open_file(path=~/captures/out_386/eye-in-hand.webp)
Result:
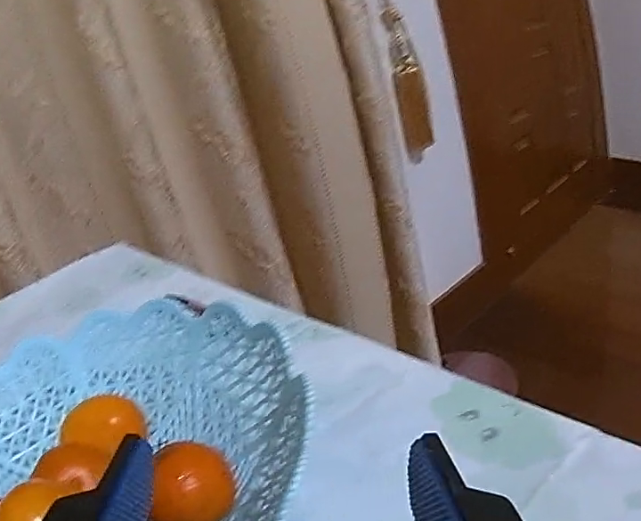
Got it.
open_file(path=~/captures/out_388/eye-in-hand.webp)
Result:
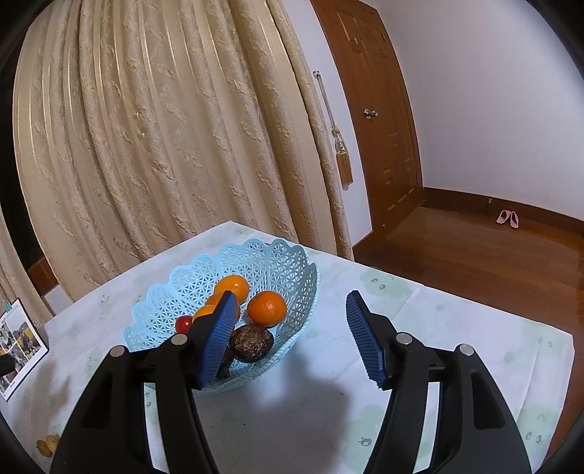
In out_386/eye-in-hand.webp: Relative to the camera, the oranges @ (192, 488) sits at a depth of 18 centimeters.
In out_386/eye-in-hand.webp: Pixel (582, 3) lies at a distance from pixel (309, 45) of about 157 centimeters.
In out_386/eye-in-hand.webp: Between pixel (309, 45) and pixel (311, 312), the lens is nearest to pixel (309, 45).
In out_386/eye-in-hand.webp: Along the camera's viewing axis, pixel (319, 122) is 87 centimeters out.
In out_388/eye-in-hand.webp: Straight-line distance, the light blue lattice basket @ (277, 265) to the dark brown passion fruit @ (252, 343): 11 centimeters.
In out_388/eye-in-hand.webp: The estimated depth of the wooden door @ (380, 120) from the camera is 138 centimeters.
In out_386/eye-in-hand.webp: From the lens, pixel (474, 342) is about 152 centimeters away.
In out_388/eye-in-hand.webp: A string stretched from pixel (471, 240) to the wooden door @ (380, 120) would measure 116 centimeters.
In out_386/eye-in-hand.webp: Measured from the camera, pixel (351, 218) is 94 centimeters away.
